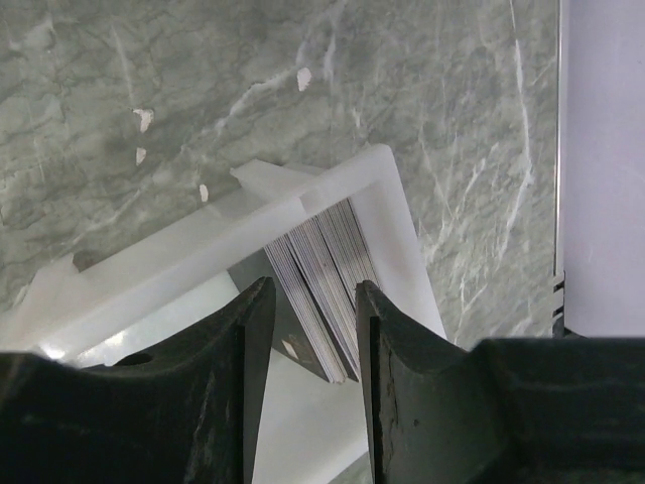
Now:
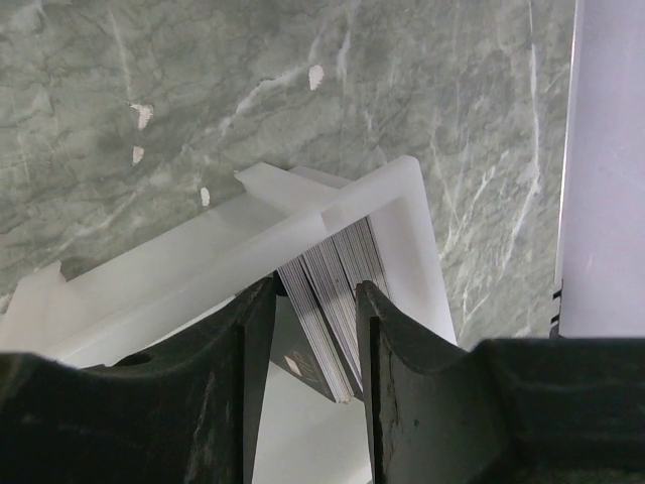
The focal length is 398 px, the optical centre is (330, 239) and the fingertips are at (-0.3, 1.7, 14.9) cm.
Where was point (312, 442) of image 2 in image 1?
[307, 422]
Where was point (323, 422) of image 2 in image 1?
[316, 404]
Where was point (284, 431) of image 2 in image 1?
[281, 412]
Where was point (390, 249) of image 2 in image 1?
[373, 233]
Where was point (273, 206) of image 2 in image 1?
[264, 197]
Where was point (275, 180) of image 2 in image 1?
[265, 173]
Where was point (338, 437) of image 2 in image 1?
[331, 417]
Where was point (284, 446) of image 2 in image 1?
[280, 426]
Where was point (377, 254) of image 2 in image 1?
[361, 237]
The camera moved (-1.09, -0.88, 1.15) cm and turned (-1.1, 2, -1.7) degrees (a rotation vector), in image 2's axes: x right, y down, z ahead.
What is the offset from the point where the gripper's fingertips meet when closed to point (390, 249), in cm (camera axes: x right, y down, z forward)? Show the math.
Same point in image 1: (373, 233)
Lens distortion: small
With the camera's turn undone = (373, 233) rotated by (1.1, -2, 1.7) degrees = (359, 226)
Shift in x = 359 − 390 = -31 px
Pixels from centre = 359 − 330 = 29 px
Depth = (focal length × move right − pixels from centre × move ahead) ÷ shift = (398 × (-1.09) − 29 × 1.15) ÷ (-31) = (-433.82 − 33.35) ÷ (-31) = -467.17 ÷ (-31) = 15.1 cm
Right of the camera = (x − centre x) × depth ÷ focal length = (390 − 330) × 15.1 ÷ 398 = 2.3 cm
Down from the camera = (y − centre y) × depth ÷ focal length = (249 − 239) × 15.1 ÷ 398 = 0.4 cm
Offset = (right, down, depth) − fingertips = (2.3, 0.4, 15.1) − (-0.3, 1.7, 14.9) = (2.6, -1.3, 0.2) cm
Between the fingers? maybe
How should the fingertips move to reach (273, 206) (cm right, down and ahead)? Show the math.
Same point in image 1: (264, 197)
Lens distortion: small
With the camera's turn undone = (264, 197) rotated by (1.1, -2, 1.7) degrees = (251, 187)
Shift in x = 251 − 273 = -22 px
Pixels from centre = 251 − 330 = -79 px
Depth = (focal length × move right − pixels from centre × move ahead) ÷ shift = (398 × (-1.09) − (-79) × 1.15) ÷ (-22) = (-433.82 − (-90.85)) ÷ (-22) = -342.97 ÷ (-22) = 15.6 cm
Right of the camera = (x − centre x) × depth ÷ focal length = (273 − 330) × 15.6 ÷ 398 = -2.2 cm
Down from the camera = (y − centre y) × depth ÷ focal length = (206 − 239) × 15.6 ÷ 398 = -1.3 cm
Offset = (right, down, depth) − fingertips = (-2.2, -1.3, 15.6) − (-0.3, 1.7, 14.9) = (-1.9, -3.0, 0.7) cm
Between the fingers? no
